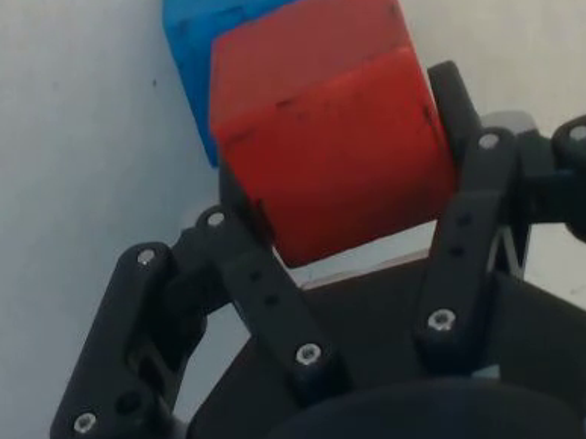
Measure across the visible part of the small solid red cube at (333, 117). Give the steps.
Real span: about 4.4 cm
Opposite edges: (222, 157), (426, 85)
Apparent span = sqrt((426 - 222)^2 + (157 - 85)^2) = 216 px
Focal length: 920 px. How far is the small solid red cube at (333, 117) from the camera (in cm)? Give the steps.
Distance from the camera = focal length * real span / apparent span = 920 * 4.4 / 216 = 18.7 cm
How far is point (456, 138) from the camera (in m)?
0.19
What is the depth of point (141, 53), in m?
0.31
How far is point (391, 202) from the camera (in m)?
0.20
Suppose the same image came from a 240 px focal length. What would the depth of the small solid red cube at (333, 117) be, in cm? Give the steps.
Distance from the camera = focal length * real span / apparent span = 240 * 4.4 / 216 = 4.9 cm
